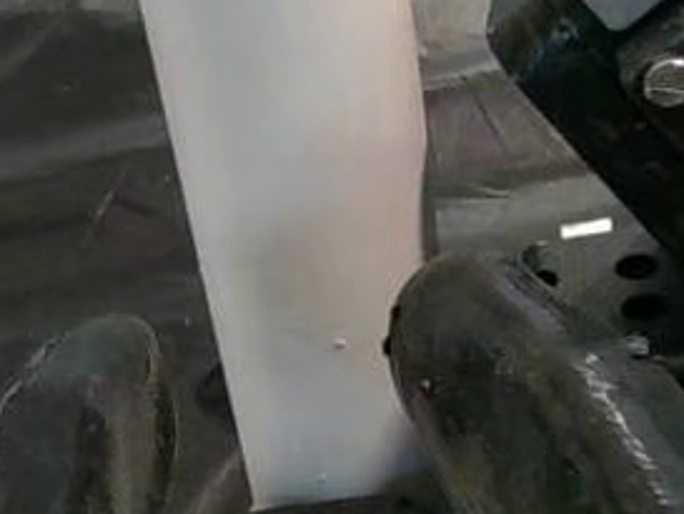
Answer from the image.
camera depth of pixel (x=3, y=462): 0.07 m
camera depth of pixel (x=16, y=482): 0.07 m
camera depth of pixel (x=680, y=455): 0.07 m
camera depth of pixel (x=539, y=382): 0.08 m
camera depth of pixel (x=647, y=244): 0.14 m
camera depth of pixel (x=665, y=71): 0.12 m
